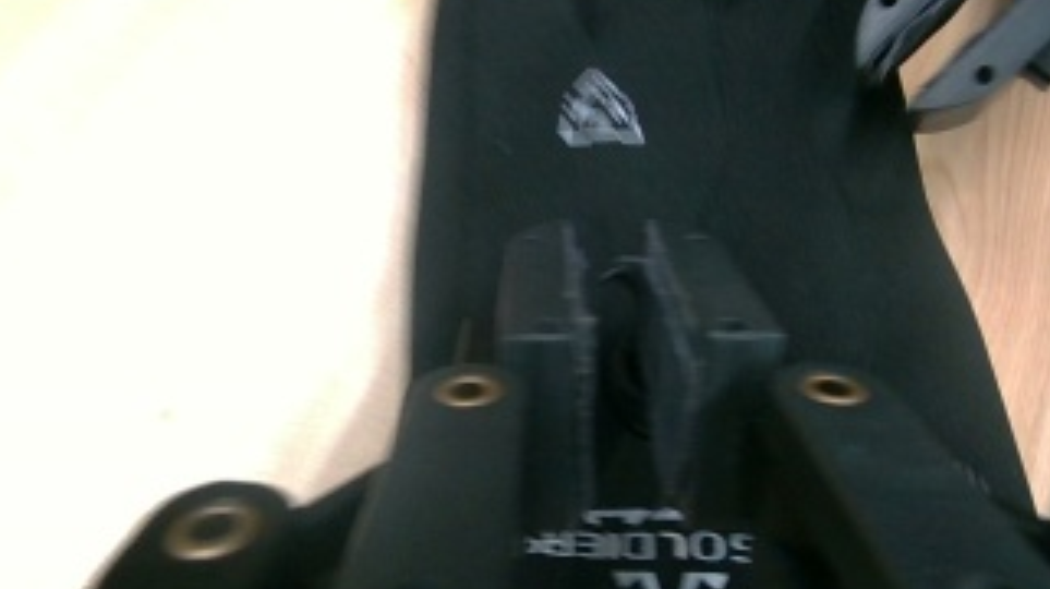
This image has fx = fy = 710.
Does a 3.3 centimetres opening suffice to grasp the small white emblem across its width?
yes
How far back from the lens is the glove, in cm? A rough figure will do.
around 16 centimetres
